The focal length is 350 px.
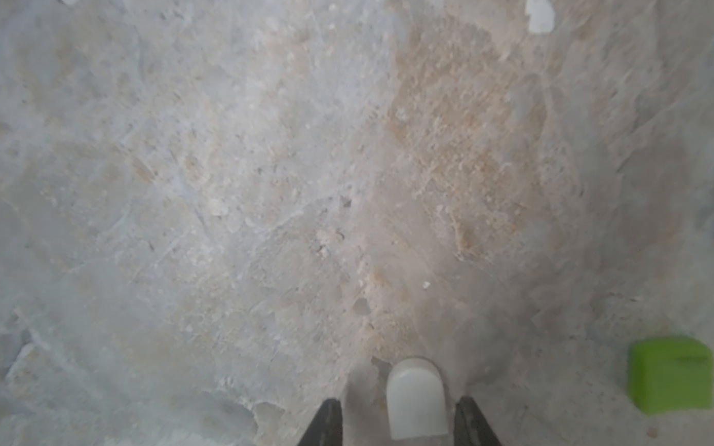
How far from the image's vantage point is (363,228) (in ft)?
0.31

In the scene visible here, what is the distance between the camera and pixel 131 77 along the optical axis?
9.4 centimetres

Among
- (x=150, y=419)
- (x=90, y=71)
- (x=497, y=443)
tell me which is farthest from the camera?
(x=150, y=419)

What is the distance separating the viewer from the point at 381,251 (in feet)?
0.32

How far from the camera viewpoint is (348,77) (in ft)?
0.29

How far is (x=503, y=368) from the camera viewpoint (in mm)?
100

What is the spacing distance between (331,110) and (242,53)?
0.083 ft

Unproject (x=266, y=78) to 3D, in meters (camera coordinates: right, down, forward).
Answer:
(-0.022, -0.034, 0.090)

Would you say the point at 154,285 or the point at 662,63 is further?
the point at 154,285

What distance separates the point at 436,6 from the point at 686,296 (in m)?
0.10

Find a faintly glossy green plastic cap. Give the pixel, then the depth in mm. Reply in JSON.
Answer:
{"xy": [670, 373], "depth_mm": 86}

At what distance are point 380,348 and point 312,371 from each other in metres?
0.02

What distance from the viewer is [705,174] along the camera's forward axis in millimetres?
81

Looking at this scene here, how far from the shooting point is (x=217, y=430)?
0.379ft

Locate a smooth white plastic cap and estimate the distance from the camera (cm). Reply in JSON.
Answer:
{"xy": [417, 399], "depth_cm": 10.1}

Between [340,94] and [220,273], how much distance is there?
57 millimetres

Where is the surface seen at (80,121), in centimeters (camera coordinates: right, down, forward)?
(-7.1, -2.5, 9.8)

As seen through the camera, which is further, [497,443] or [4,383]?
[4,383]

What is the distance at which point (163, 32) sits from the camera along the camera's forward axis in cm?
9.1
